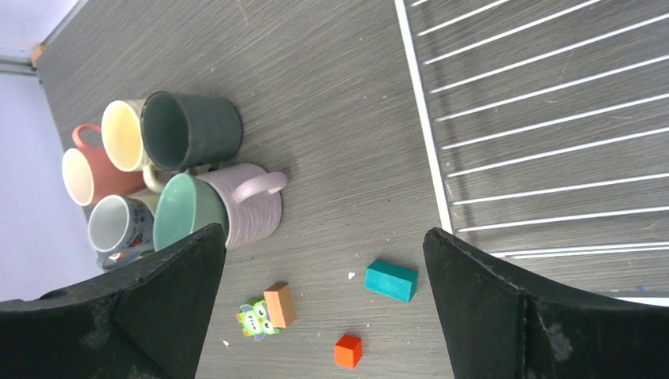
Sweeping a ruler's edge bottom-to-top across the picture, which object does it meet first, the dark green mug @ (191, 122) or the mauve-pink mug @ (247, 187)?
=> The mauve-pink mug
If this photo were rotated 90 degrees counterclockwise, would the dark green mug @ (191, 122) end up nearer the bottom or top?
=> Bottom
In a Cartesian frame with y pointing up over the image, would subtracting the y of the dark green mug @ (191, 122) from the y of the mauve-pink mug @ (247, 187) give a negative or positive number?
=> Negative
